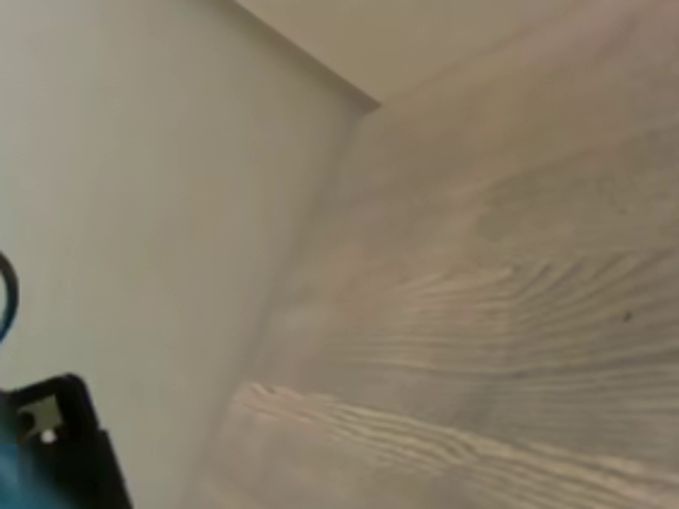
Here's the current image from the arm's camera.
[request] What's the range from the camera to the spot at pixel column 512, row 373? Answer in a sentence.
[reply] The camera is separated from the spot at pixel column 512, row 373 by 49.8 cm.
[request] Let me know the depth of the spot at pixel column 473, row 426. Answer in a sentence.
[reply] The distance between the lens and the spot at pixel column 473, row 426 is 50.3 cm.
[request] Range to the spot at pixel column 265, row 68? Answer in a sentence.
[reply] The z-distance from the camera to the spot at pixel column 265, row 68 is 99.3 cm.
